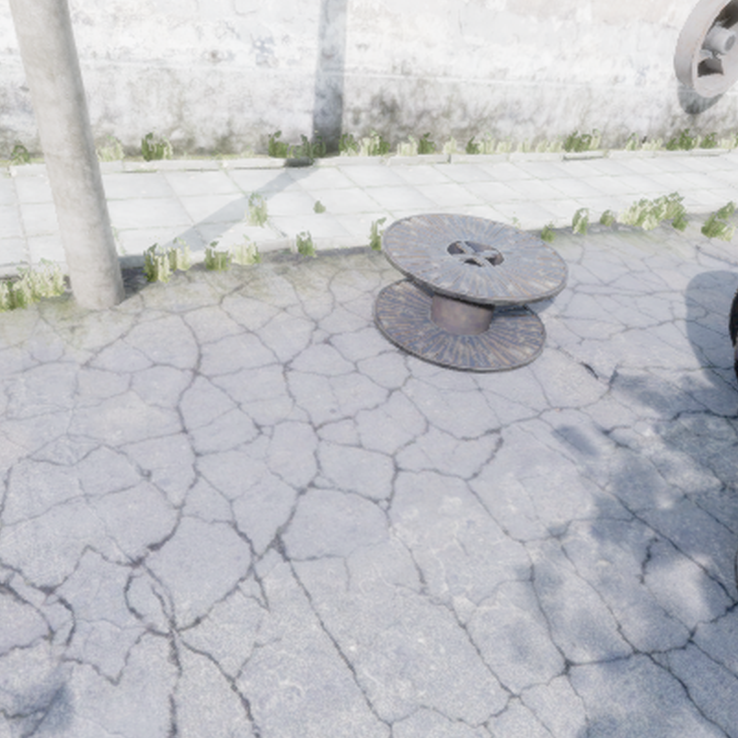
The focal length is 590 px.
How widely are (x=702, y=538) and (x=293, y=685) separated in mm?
3506

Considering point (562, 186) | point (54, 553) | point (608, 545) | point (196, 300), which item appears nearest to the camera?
point (54, 553)

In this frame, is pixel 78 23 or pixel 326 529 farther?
pixel 78 23

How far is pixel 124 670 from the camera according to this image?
338 cm

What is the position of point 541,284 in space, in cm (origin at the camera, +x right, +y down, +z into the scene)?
(182, -86, 616)

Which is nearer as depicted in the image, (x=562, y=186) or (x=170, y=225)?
(x=170, y=225)

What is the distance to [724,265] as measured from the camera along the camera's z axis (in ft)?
31.3

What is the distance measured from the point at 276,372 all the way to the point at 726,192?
12008mm

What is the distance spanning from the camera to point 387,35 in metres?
10.9

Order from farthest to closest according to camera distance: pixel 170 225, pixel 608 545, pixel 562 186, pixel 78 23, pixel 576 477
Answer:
pixel 562 186, pixel 78 23, pixel 170 225, pixel 576 477, pixel 608 545

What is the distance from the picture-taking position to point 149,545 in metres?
4.11

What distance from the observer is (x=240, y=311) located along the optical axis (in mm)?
6713

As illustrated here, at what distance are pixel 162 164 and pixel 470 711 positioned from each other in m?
9.07

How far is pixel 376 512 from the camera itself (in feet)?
14.9

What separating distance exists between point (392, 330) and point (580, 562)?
3.29 meters

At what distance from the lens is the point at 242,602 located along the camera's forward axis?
3.81 m

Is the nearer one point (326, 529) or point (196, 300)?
point (326, 529)

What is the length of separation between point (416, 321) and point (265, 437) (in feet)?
8.41

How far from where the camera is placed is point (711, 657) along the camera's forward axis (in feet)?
12.4

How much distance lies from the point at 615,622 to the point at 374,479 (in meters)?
2.11

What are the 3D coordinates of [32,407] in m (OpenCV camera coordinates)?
(-2.82, 0.36, 5.12)

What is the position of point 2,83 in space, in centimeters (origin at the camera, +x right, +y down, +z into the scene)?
(-506, -390, 893)

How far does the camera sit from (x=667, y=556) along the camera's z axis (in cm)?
446
